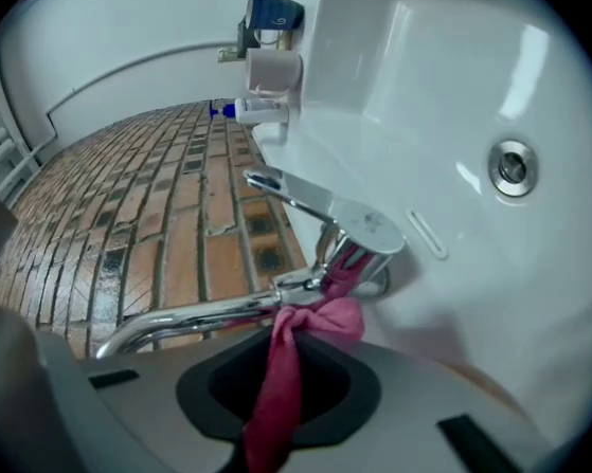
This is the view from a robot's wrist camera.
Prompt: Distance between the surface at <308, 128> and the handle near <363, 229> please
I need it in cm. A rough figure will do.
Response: roughly 27 centimetres

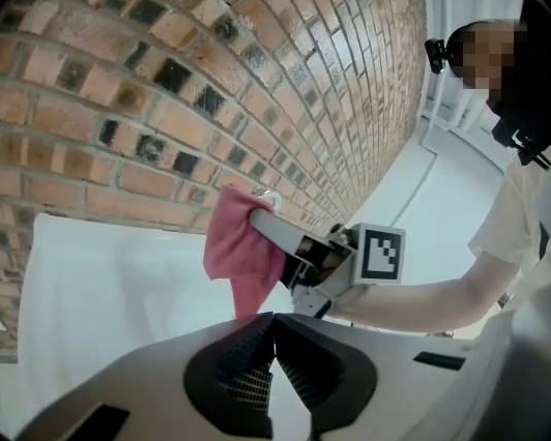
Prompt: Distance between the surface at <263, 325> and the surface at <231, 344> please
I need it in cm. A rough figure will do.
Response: roughly 3 centimetres

